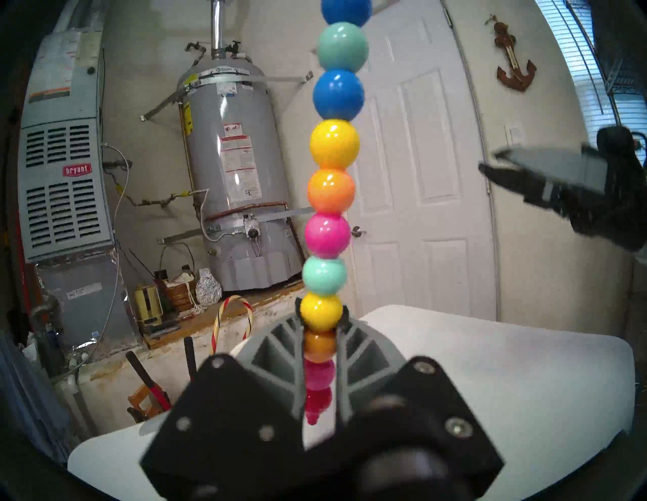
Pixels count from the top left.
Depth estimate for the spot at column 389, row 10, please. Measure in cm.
Looking through the camera, the spot at column 389, row 10 is about 105.3 cm away.
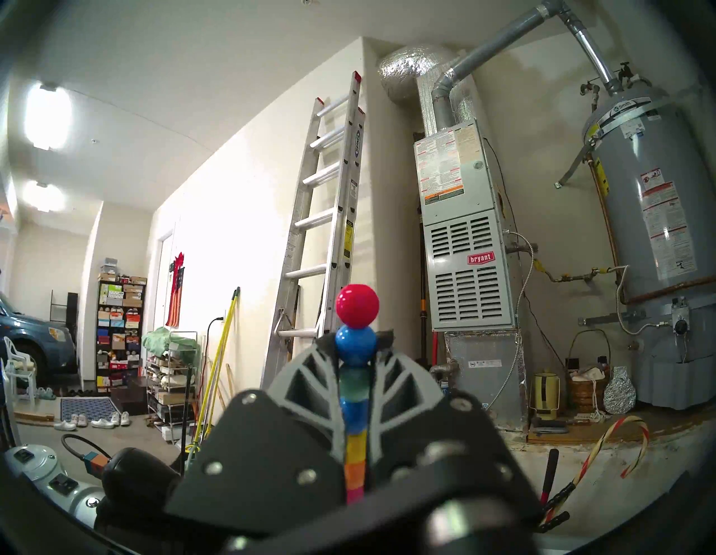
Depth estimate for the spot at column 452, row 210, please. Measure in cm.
Looking through the camera, the spot at column 452, row 210 is about 126.7 cm away.
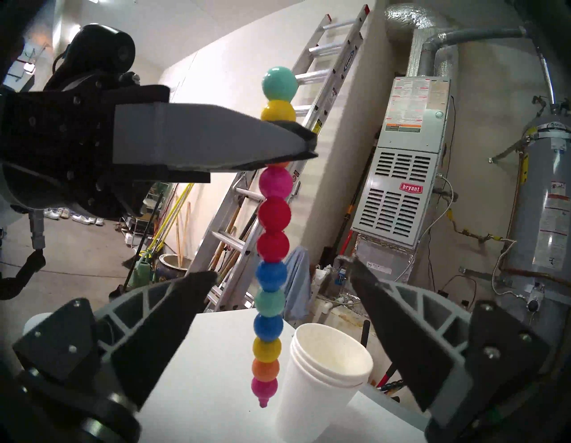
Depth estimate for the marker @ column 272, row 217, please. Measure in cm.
Looking through the camera, the marker @ column 272, row 217 is about 10.5 cm away.
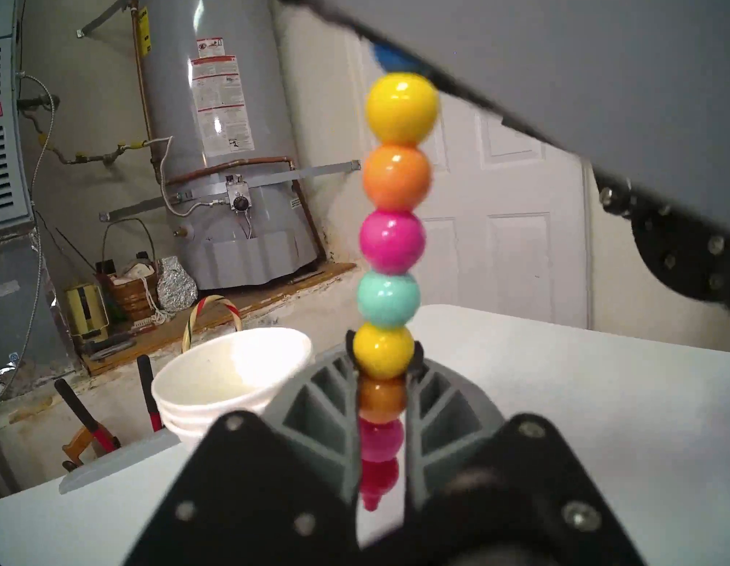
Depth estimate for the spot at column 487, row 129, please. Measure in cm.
Looking through the camera, the spot at column 487, row 129 is about 113.9 cm away.
